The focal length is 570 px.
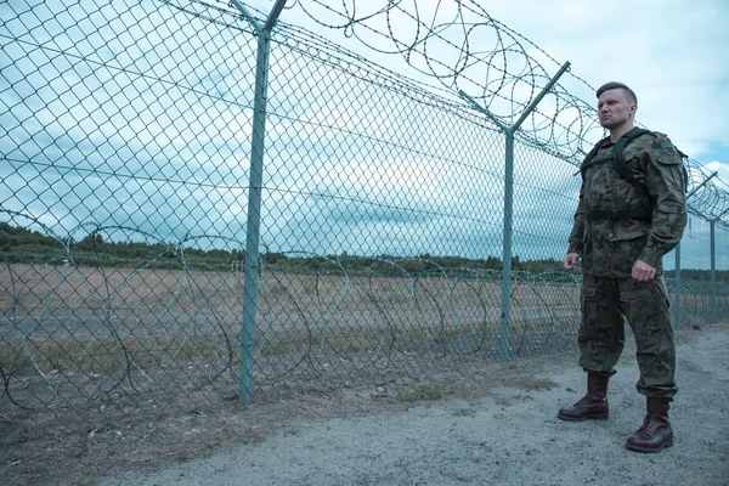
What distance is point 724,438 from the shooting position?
3.33m

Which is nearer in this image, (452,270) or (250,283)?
(250,283)

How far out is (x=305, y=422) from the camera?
3309 mm

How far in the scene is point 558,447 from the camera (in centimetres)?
303

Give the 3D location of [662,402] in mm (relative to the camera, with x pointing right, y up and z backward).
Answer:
(1618, -867, -3105)

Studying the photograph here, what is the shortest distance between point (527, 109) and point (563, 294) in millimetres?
2239

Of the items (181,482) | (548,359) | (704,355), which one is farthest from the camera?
(704,355)

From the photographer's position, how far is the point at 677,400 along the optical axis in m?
4.27

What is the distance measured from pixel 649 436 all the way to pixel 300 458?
1824 millimetres

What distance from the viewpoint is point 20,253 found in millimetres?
3135

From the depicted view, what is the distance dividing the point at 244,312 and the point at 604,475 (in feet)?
6.99

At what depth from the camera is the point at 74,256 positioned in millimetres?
3439

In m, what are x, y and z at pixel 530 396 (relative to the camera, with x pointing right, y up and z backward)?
(1.20, -1.11, -4.15)

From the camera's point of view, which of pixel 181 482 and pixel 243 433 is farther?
pixel 243 433

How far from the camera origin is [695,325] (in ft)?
32.8

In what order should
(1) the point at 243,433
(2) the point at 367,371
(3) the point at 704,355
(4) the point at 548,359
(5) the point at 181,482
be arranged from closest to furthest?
(5) the point at 181,482, (1) the point at 243,433, (2) the point at 367,371, (4) the point at 548,359, (3) the point at 704,355

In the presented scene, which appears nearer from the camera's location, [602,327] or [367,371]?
[602,327]

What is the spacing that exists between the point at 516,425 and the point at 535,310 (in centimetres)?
283

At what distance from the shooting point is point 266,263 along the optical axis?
3.64 metres

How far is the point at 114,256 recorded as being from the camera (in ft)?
11.3

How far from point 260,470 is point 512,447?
132 cm

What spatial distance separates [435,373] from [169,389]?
2.12 m

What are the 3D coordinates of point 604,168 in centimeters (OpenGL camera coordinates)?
(141, 44, -337)
